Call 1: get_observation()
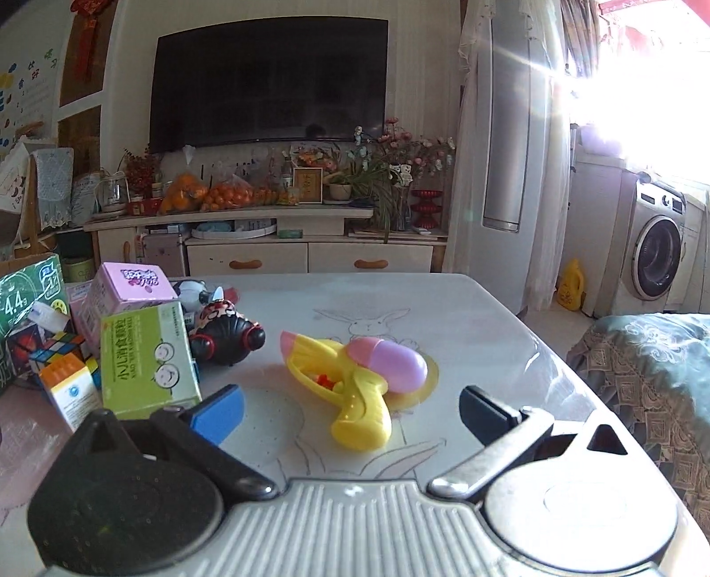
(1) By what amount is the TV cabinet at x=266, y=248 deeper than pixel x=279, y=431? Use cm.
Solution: The TV cabinet at x=266, y=248 is 105.9 cm farther back.
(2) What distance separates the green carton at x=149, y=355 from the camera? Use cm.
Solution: Maybe 18.3 cm.
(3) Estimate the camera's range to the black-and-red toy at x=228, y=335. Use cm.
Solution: Close to 25.6 cm.
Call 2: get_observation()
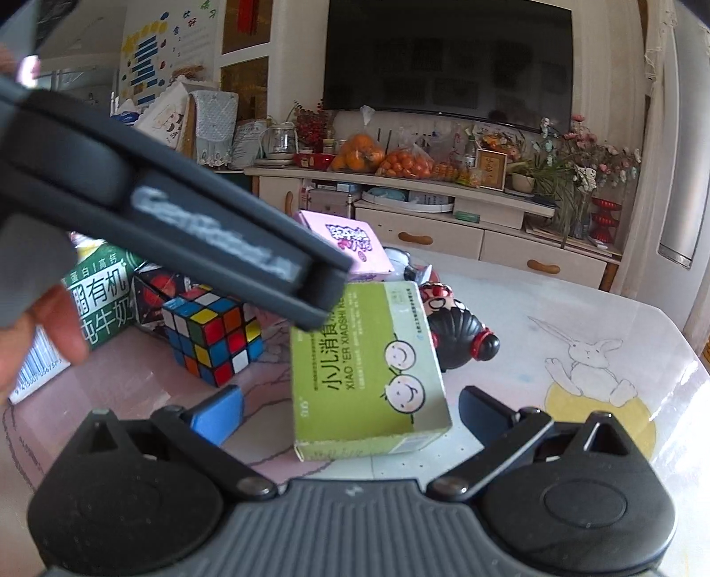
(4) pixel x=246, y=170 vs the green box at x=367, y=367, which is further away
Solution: Pixel x=246, y=170 is the more distant one.
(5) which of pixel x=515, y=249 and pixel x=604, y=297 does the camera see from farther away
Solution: Farther: pixel x=515, y=249
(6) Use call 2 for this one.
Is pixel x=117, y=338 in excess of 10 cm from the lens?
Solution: Yes
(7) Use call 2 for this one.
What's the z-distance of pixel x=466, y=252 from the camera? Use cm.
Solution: Approximately 118.8 cm.
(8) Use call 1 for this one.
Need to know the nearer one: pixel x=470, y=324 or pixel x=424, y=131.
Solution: The nearer one is pixel x=470, y=324.
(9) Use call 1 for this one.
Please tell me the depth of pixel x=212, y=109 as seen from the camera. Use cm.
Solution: 124.8 cm, roughly.
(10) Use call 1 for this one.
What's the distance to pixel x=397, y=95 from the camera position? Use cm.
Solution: Roughly 136.8 cm from the viewpoint.
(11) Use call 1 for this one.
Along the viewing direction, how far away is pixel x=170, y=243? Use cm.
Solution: That's 118.7 cm.
